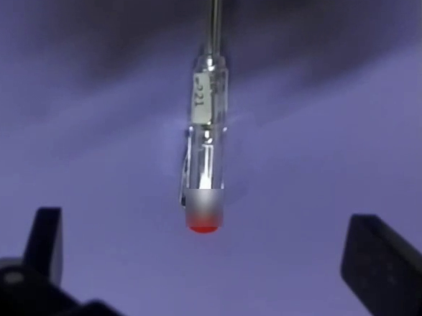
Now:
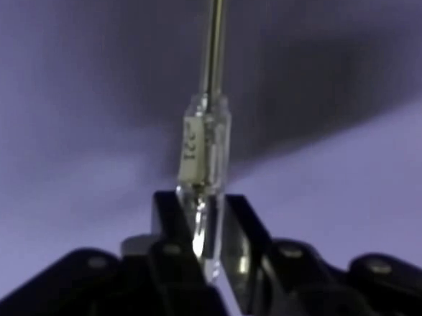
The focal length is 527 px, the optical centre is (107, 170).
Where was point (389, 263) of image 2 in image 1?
on the gripper
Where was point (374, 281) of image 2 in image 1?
on the gripper
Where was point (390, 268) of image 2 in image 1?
on the gripper
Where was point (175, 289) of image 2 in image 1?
on the gripper
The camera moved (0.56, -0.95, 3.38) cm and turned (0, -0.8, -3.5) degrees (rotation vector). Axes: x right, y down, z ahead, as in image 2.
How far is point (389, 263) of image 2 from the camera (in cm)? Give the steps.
Match in image 1: it moves with the camera, so can't triangulate
Estimated depth ≈ 12.1 cm
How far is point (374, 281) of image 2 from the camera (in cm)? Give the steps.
Match in image 1: it moves with the camera, so can't triangulate
Estimated depth ≈ 11.5 cm
